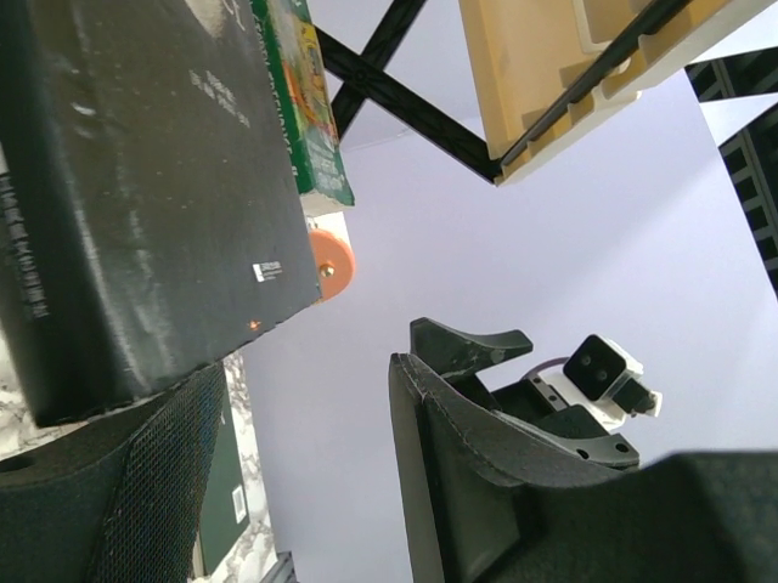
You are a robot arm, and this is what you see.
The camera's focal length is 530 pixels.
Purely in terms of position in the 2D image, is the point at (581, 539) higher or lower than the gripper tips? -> Lower
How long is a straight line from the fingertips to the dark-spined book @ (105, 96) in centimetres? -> Around 9.0 cm
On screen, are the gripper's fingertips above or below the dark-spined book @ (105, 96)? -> Below
